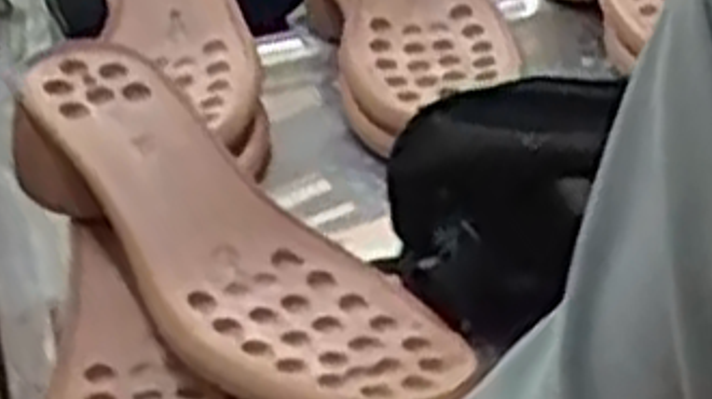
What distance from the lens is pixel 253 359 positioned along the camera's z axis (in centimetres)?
54.8

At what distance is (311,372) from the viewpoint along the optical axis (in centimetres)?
53.7

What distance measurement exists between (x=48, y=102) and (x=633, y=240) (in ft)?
1.13

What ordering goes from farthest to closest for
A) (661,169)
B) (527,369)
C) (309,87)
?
(309,87) → (527,369) → (661,169)

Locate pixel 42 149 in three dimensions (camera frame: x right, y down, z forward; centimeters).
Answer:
(-13.1, -2.1, 63.3)

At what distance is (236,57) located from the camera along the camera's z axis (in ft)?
2.62

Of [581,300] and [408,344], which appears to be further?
[408,344]

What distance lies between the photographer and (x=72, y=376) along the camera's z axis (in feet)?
1.85

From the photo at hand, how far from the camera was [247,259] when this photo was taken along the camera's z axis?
59.4cm

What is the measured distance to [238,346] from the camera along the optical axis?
55.2 cm

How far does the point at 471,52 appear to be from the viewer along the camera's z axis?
0.79 m

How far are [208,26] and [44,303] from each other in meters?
0.21

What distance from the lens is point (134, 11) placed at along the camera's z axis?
2.669ft

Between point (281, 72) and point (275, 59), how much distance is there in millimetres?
23

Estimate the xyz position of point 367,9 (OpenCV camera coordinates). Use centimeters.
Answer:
(0.7, -10.5, 81.9)

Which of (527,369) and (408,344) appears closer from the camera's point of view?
(527,369)

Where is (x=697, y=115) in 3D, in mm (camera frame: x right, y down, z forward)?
(77, -19, 327)

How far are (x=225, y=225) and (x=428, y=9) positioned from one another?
0.26m

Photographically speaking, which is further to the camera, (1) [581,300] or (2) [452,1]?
(2) [452,1]

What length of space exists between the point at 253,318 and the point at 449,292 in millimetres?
76

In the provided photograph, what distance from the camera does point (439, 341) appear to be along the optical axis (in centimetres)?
56.7

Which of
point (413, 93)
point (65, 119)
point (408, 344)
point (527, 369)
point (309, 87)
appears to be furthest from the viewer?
point (309, 87)
